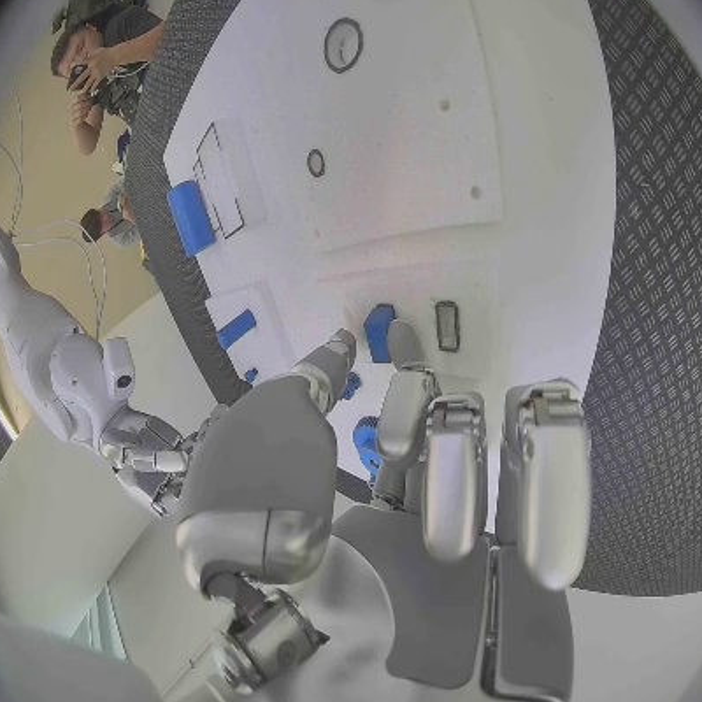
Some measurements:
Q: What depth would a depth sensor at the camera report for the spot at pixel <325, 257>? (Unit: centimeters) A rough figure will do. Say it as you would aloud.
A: fifteen centimetres
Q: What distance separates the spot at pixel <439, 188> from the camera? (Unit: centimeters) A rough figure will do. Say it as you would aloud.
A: nine centimetres
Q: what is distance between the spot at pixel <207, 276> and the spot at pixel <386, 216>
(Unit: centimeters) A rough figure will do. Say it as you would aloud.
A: twenty-six centimetres
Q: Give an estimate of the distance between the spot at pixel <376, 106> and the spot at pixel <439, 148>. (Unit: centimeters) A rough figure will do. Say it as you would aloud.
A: three centimetres
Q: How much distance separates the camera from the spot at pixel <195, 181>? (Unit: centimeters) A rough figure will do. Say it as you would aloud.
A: nineteen centimetres
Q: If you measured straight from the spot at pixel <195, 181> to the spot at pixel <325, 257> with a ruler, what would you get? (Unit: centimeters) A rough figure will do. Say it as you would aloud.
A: seventeen centimetres
